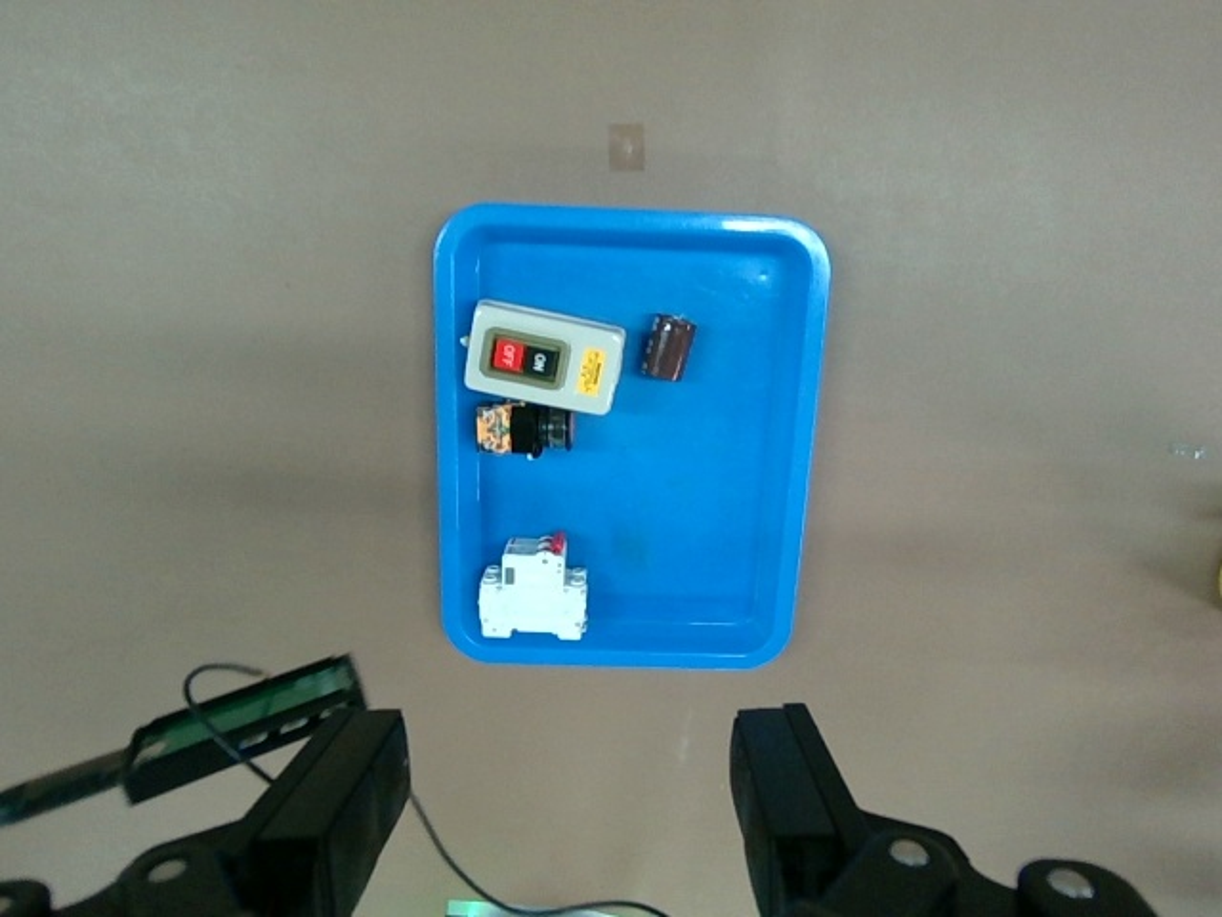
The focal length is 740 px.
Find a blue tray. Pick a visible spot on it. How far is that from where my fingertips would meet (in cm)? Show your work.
Where the fingertips would meet: at (570, 746), depth ≈ 16.4 cm
Blue tray: at (676, 495), depth ≈ 56.0 cm
Forward = object depth - fingertip depth = 56.0 - 16.4 = 39.6 cm
Right of the fingertips ≈ 5.5 cm
Down from the fingertips ≈ -4.0 cm
Straight-line distance = √(forward² + right² + down²) = √(39.6² + 5.5² + (-4.0)²) = 40.2 cm
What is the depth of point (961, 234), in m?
0.511
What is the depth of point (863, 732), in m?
0.619
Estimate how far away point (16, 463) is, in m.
0.545
